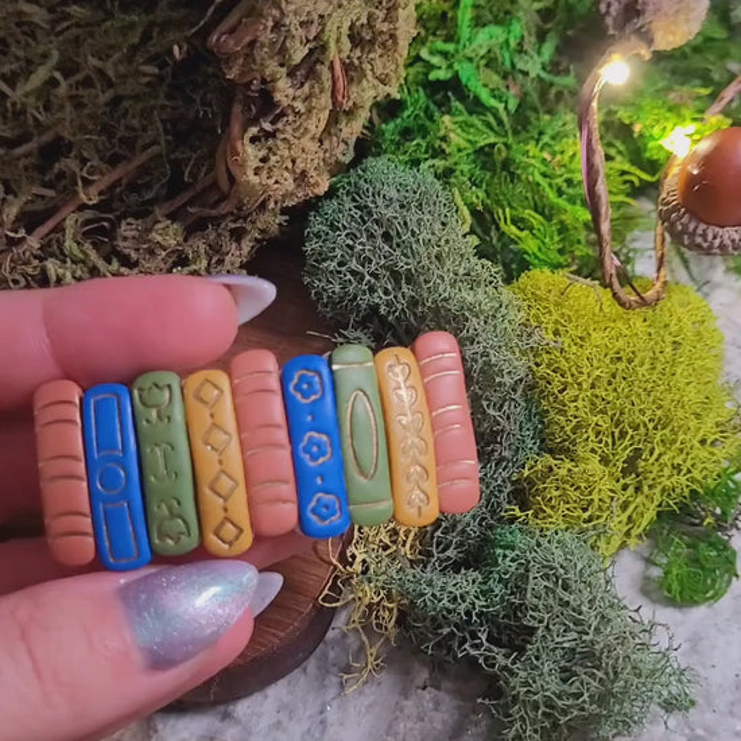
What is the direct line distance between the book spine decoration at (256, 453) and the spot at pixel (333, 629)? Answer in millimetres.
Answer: 66 millimetres
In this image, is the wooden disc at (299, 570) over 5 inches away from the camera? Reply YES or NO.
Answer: YES
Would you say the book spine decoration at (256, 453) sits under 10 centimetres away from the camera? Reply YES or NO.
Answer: NO
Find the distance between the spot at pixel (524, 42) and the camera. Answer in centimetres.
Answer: 30.6 centimetres
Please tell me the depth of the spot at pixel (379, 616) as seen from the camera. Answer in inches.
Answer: 11.2 inches
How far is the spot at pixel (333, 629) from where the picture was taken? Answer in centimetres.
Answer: 28.8 centimetres
